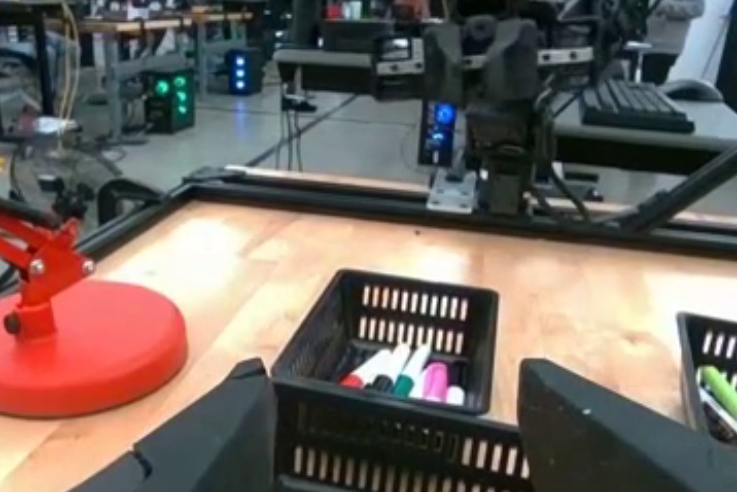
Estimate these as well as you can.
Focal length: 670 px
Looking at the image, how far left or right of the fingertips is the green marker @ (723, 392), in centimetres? Right 22.4 centimetres.
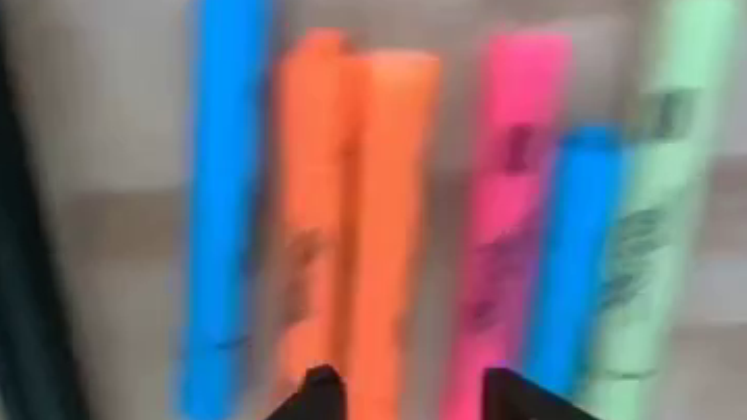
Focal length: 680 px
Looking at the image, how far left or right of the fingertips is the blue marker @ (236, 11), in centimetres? Left 3.7 centimetres.
